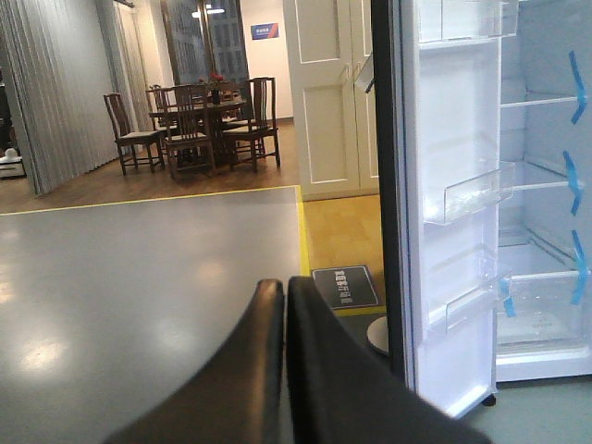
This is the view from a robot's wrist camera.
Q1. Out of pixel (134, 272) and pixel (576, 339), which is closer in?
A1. pixel (576, 339)

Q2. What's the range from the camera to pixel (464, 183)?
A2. around 1.03 metres

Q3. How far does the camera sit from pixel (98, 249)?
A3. around 3.23 metres

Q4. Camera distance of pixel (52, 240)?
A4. around 3.54 metres

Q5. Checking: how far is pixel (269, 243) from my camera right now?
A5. around 2.95 metres

